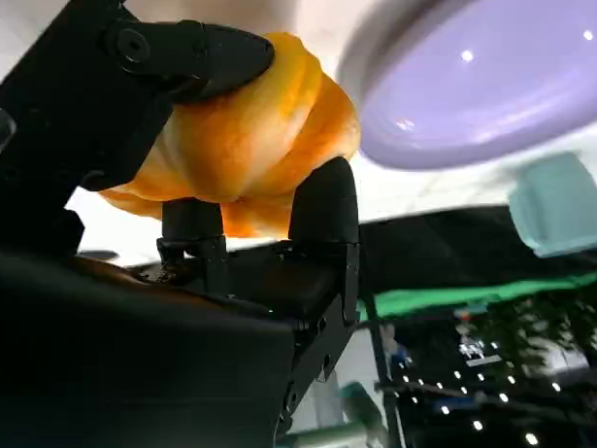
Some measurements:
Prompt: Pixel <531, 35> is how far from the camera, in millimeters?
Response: Approximately 205 mm.

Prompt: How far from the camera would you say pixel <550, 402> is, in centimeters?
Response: About 408.4 cm from the camera.

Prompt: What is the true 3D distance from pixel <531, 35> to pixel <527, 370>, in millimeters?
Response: 4408 mm

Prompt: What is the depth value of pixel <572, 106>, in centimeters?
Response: Depth: 26.5 cm.

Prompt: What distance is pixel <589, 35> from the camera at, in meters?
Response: Depth: 0.213 m.

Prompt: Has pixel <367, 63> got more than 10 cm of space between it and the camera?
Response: yes

